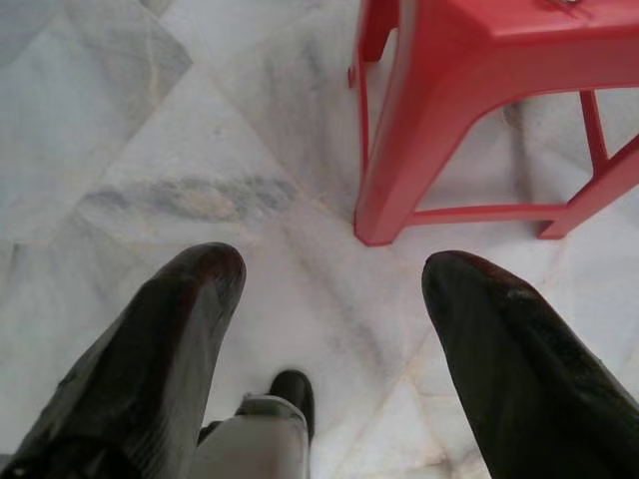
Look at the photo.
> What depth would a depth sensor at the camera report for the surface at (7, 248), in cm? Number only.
68.9
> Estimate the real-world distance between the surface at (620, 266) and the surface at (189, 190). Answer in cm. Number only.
69.4
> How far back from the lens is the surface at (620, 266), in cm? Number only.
59.6
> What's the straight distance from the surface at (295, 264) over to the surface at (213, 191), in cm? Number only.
19.0
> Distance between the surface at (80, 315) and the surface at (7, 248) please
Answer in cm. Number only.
18.8
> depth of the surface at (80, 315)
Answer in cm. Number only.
65.5
